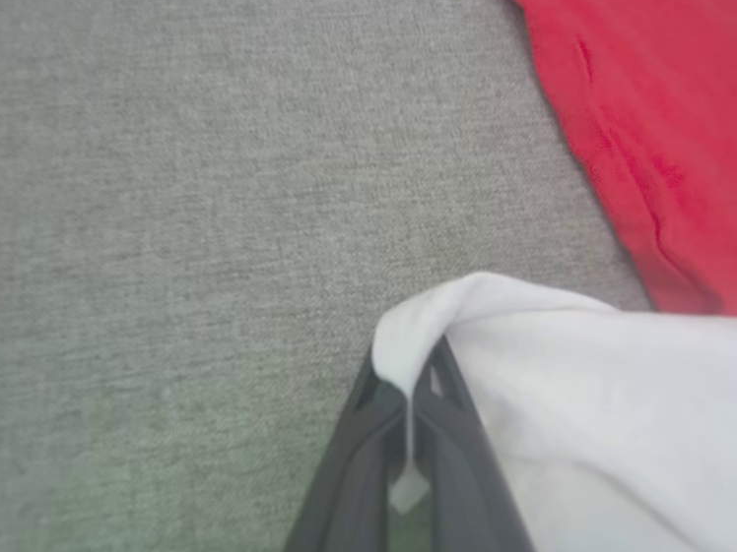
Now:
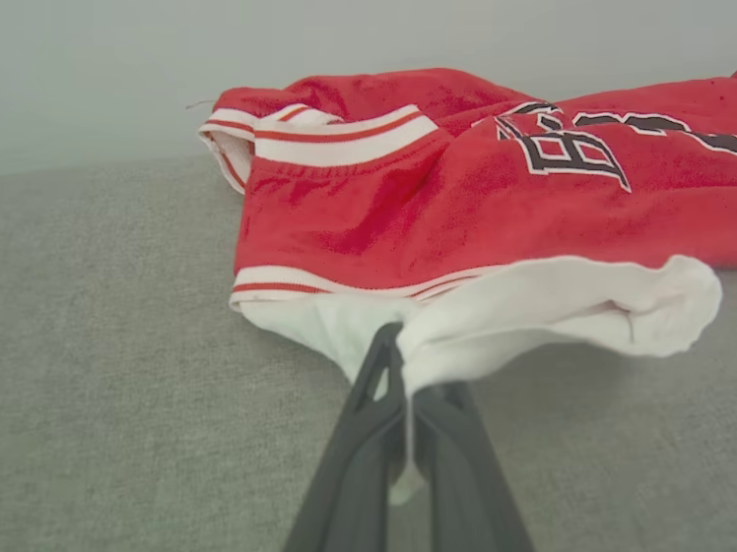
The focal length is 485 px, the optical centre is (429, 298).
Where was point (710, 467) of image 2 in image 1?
[693, 62]
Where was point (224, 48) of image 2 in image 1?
out of view
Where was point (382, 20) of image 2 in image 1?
out of view
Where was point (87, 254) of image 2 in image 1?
out of view
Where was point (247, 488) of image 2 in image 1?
[195, 28]
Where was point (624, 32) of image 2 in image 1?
out of view
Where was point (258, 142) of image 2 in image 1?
out of view
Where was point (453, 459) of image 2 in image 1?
on the gripper
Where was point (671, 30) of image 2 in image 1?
out of view
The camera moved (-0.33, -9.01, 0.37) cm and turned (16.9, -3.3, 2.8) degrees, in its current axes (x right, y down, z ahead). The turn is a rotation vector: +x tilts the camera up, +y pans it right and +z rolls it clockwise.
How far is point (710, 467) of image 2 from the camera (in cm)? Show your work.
In image 1: (693, 62)
Lens distortion: small
Without the rotation = (693, 62) rotated by (-16.9, 3.3, -2.8) degrees = (695, 204)
Shift in y = 204 - 467 = -263 px
Pixels from centre = 204 - 298 = -94 px
Depth = (focal length * move down - pixels from centre * move ahead) / shift = (485 * (-9.01) - (-94) * 0.37) / (-263) = (-4369.85 - (-34.78)) / (-263) = -4335.07 / (-263) = 16.5 cm
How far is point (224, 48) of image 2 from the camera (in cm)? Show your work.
In image 1: out of view, so can't triangulate
Depth by eye ~ 41.9 cm
